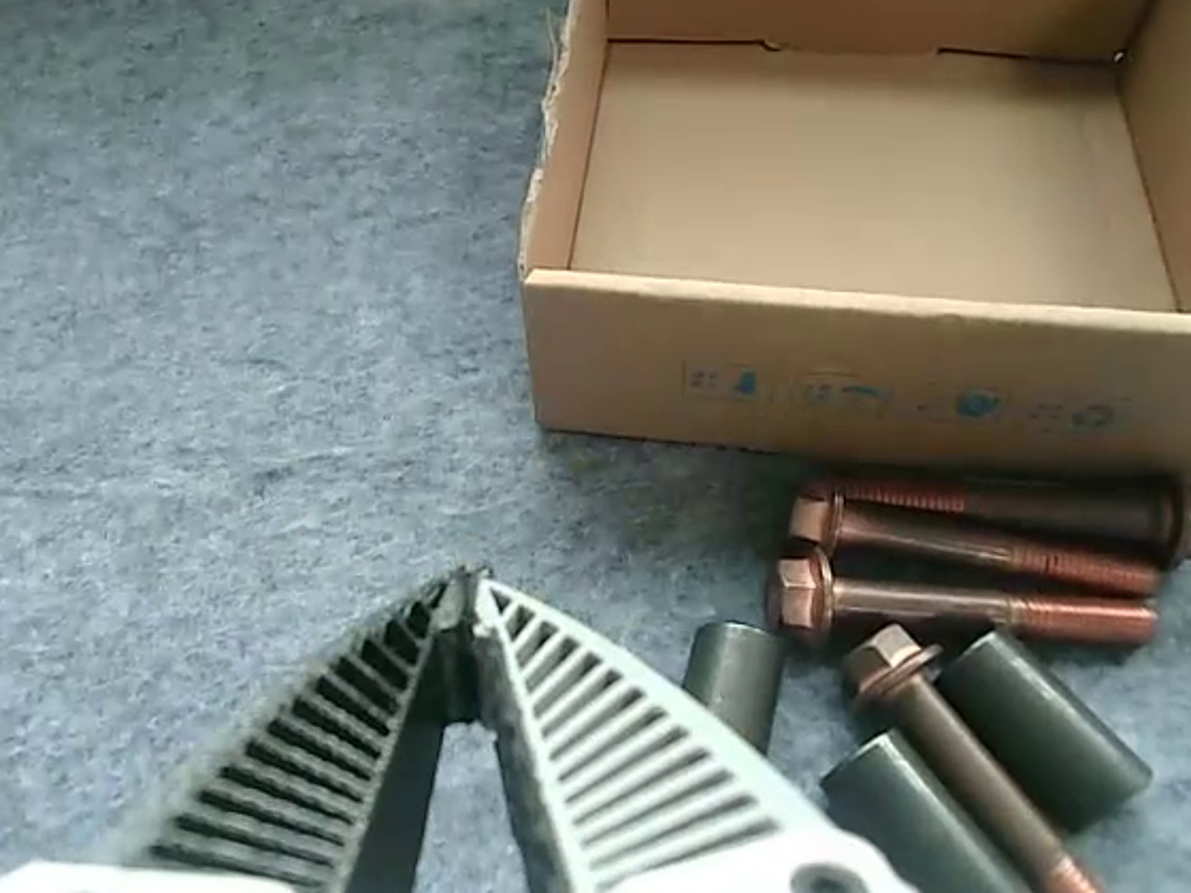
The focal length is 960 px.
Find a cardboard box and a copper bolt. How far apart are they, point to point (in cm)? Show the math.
Cardboard box: at (866, 197), depth ~ 26.0 cm
Copper bolt: at (808, 602), depth ~ 18.6 cm
Gap across the image ~ 10.5 cm
Depth gap = 26.0 - 18.6 = 7.4 cm
Distance = sqrt(gap across the image**2 + depth gap**2) = sqrt(10.5**2 + 7.4**2) = 12.8 cm
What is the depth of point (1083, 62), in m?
0.285
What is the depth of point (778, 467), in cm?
21.9
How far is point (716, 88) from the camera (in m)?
0.286
